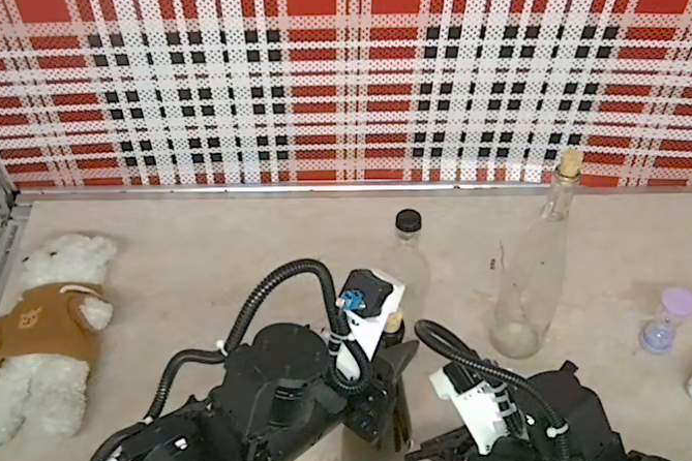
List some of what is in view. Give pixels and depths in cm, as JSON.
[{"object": "small clear black-capped bottle", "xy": [408, 221], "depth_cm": 84.3}, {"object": "white teddy bear brown shirt", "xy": [40, 344], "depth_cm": 98.1}]
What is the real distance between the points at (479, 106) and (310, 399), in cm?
76.6
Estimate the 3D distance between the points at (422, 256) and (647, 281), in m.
0.427
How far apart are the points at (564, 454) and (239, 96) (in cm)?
75.2
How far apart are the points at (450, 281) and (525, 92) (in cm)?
31.5
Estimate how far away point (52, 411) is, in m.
0.896
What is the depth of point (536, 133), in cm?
122.2
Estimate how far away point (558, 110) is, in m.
1.180
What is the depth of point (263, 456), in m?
0.563
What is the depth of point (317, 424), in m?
0.600
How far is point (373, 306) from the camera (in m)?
0.589
